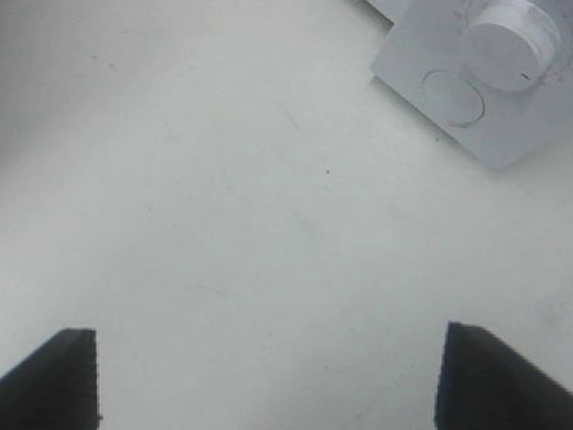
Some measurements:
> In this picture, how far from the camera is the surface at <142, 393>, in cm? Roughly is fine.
I'd estimate 33 centimetres.
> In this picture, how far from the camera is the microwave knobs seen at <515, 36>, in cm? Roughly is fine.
I'd estimate 28 centimetres.
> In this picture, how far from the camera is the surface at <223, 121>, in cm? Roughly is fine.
I'd estimate 38 centimetres.
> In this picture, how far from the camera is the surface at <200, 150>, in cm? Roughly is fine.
I'd estimate 37 centimetres.
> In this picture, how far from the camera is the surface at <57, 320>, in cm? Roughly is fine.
I'd estimate 33 centimetres.
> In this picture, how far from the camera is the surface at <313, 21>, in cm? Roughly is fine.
I'd estimate 40 centimetres.
